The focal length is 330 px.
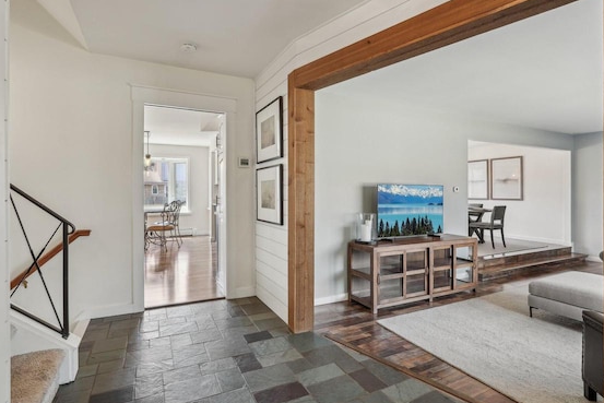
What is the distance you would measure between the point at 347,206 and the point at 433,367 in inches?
81.3

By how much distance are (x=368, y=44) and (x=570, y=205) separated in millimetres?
7140

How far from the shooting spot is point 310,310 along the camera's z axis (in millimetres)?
3096

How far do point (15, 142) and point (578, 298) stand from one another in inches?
217

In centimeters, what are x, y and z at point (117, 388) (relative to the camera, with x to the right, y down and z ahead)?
(-123, 124, 221)

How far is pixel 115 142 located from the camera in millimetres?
3383

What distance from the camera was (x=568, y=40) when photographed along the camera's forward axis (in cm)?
268

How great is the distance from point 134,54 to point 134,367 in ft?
9.54

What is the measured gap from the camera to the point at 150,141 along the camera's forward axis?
8.62 m

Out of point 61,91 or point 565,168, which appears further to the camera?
point 565,168

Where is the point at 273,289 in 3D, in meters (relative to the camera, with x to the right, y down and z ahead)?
(-0.31, 0.95, 3.54)

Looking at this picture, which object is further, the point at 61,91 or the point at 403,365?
the point at 61,91

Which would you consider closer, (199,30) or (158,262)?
(199,30)

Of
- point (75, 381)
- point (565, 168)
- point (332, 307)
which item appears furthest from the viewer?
point (565, 168)

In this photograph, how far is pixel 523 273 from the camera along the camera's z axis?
17.7ft

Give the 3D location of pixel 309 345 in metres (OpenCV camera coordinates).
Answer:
(0.06, 1.22, 2.82)

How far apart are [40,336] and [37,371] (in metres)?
0.28

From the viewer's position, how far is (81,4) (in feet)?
7.84

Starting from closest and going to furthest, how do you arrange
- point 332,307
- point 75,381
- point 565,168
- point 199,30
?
point 75,381, point 199,30, point 332,307, point 565,168

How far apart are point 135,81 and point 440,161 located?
4263mm

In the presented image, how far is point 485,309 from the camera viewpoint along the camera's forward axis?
3.77 metres

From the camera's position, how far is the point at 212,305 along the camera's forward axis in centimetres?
373

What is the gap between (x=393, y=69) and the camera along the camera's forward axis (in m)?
3.33
